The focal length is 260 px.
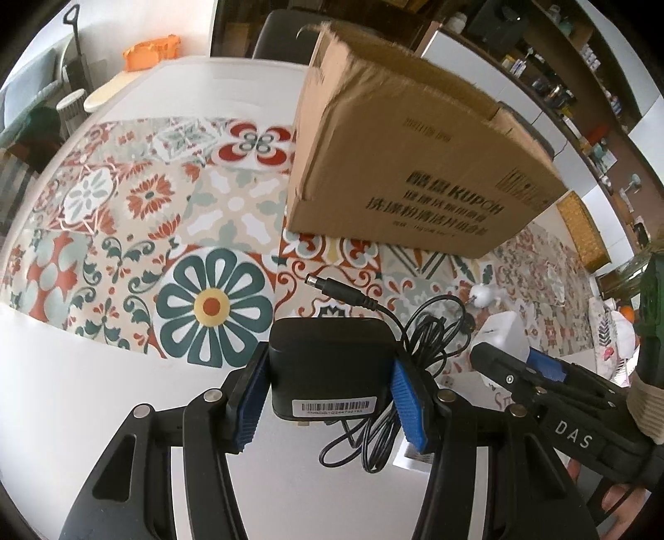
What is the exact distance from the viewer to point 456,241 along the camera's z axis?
0.234m

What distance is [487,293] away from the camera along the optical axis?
0.226 metres

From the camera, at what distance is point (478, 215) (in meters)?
0.193

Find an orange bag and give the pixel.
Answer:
(152,50)

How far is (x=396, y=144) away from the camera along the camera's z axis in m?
0.132

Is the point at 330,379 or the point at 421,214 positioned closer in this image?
the point at 330,379

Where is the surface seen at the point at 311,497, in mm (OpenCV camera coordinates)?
(-13, 151, 132)

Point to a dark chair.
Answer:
(282, 33)

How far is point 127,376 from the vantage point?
129 millimetres

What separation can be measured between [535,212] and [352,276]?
0.195 m

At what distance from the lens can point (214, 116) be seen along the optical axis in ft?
0.847

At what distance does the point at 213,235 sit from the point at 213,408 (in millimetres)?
159

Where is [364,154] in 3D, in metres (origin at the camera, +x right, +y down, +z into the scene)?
(0.021, -0.077, 0.139)

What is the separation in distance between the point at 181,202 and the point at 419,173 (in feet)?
0.654

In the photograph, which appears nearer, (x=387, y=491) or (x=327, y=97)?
(x=327, y=97)

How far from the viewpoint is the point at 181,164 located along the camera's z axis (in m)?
0.213

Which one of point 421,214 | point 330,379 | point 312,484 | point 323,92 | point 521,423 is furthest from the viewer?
point 421,214

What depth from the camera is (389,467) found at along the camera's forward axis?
0.155 metres

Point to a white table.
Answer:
(62,407)

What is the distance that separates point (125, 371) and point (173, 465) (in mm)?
74
